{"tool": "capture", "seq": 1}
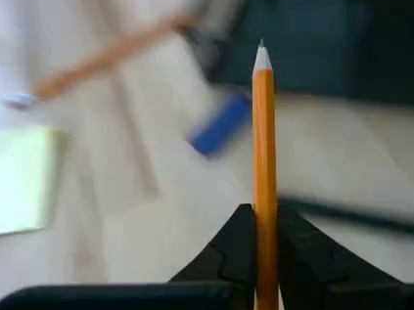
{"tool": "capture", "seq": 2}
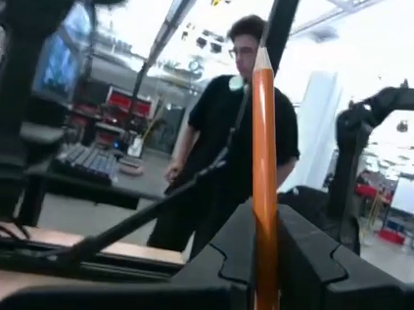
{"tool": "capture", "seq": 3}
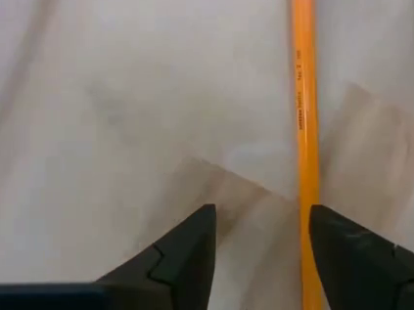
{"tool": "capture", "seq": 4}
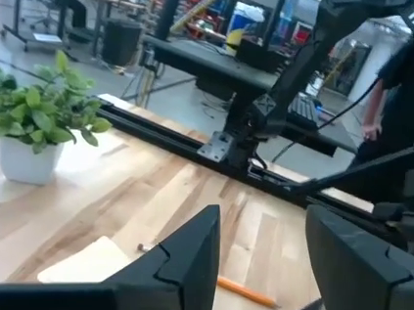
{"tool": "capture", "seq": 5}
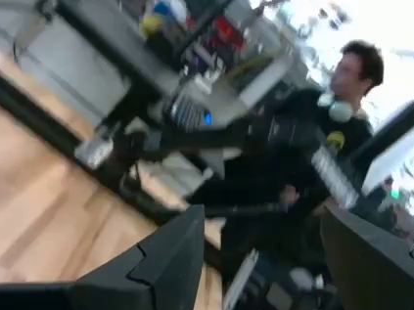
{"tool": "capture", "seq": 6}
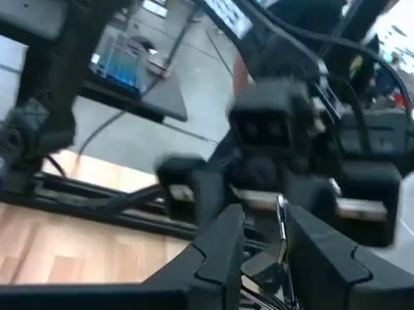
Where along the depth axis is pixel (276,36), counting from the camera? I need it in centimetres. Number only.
28.2
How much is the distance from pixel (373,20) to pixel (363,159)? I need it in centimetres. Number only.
26.2
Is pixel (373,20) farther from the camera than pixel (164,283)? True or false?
True.
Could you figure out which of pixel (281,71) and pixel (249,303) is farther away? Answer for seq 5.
pixel (281,71)
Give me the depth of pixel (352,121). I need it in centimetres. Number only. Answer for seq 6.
28.3
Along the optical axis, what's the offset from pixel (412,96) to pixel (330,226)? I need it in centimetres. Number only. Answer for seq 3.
-2.8
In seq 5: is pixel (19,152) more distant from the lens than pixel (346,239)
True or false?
True.
